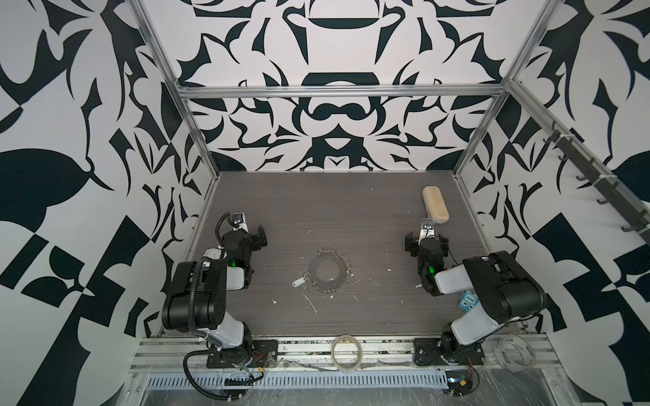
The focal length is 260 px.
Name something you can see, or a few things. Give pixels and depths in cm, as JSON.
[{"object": "mint green key tag", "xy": [297, 282], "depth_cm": 89.2}, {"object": "beige sponge block", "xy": [436, 209], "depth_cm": 105.9}, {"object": "small electronics board", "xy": [457, 379], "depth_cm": 73.7}, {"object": "black corrugated cable conduit", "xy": [192, 290], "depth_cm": 43.1}, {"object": "clear tape roll", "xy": [501, 359], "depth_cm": 72.9}, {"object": "white slotted cable duct", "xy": [261, 380], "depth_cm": 71.6}]
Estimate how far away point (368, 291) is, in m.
0.88
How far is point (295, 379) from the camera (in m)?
0.72
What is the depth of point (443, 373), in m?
0.73
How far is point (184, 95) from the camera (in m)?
0.94
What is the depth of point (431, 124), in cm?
108.5
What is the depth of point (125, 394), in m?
0.69
